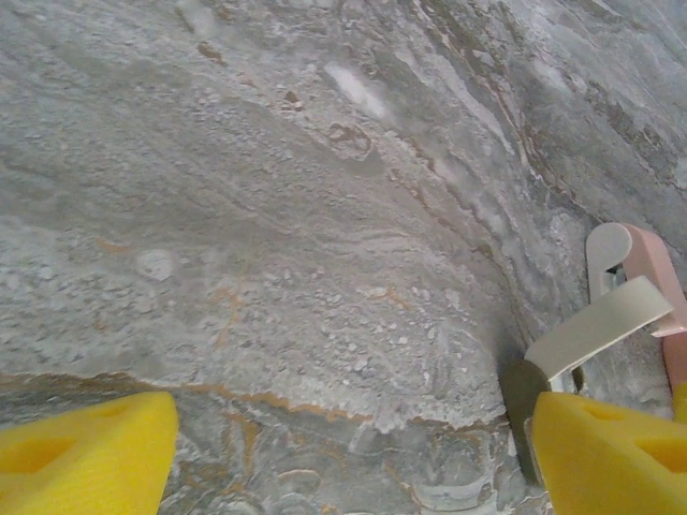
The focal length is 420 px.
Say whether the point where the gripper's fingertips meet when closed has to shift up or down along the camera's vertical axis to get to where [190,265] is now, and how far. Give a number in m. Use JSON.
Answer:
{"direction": "up", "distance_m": 0.033}

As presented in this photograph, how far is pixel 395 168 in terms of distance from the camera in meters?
0.192

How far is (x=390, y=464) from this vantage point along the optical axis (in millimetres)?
163

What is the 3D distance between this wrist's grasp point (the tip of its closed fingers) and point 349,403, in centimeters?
7.0

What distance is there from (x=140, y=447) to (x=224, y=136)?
4.35 inches

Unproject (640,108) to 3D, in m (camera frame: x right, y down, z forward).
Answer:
(0.227, -0.116, 0.325)

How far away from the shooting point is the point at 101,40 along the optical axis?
0.139 metres

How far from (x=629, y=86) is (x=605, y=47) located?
3.6cm

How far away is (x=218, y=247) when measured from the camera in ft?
0.479

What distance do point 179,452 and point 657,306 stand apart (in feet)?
0.564

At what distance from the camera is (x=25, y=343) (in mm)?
115

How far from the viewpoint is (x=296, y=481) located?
0.474 ft

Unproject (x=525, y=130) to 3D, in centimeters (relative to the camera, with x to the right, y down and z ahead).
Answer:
(10.4, -7.5, 24.6)

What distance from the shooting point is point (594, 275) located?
0.807 feet

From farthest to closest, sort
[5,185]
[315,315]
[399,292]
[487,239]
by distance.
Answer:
[487,239], [399,292], [315,315], [5,185]

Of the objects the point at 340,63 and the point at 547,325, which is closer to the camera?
the point at 340,63

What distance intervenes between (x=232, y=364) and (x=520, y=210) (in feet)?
0.561

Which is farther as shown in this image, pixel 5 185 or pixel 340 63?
pixel 340 63

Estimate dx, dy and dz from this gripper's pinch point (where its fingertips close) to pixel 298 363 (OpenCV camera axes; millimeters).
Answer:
(-19, 3, 60)

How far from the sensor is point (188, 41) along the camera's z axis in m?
0.154

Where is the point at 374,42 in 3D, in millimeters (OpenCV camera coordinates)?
(12, -103, 200)

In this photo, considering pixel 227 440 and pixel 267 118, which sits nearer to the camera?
pixel 227 440

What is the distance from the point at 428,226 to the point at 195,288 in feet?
0.349

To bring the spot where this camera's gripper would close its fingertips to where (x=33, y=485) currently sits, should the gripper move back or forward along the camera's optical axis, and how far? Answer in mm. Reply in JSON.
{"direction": "back", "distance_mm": 37}

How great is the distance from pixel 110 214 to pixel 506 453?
19.1 centimetres

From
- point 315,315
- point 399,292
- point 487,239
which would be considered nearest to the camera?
point 315,315

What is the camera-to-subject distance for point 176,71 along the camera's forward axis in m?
0.150
